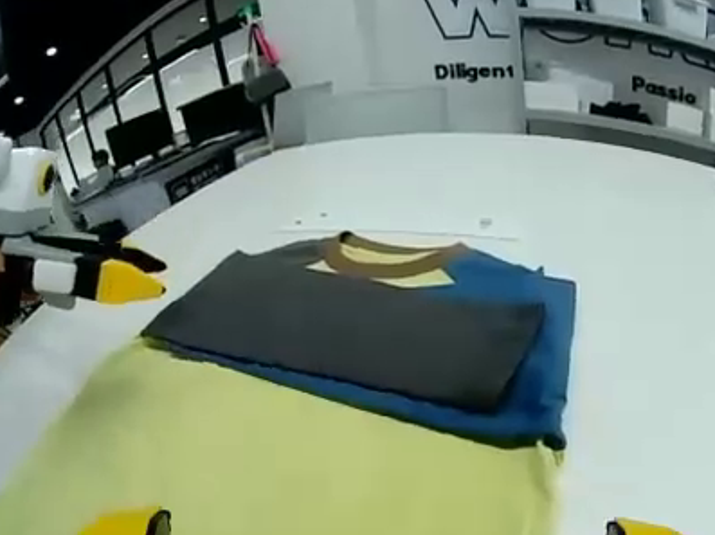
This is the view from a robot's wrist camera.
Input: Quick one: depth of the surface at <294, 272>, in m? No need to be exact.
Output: about 0.35 m
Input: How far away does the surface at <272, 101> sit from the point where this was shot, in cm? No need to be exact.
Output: about 242 cm
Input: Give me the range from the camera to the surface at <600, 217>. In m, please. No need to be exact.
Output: about 0.37 m
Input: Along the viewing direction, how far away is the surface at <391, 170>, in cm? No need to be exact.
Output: about 64 cm
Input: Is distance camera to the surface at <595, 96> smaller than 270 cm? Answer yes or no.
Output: yes
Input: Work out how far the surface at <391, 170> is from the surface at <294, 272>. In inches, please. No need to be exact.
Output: about 14 in
